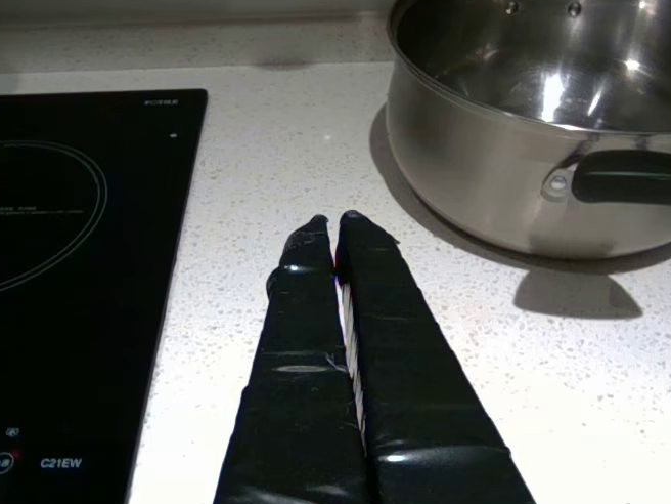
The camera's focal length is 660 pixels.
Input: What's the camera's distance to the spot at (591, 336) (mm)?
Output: 352mm
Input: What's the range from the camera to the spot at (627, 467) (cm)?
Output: 30.0cm
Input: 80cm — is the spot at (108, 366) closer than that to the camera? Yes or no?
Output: yes
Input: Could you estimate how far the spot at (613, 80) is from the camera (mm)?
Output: 456mm
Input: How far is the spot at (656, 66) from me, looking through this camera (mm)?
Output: 442mm
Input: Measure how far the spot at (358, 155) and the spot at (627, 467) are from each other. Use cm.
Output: 25.7cm
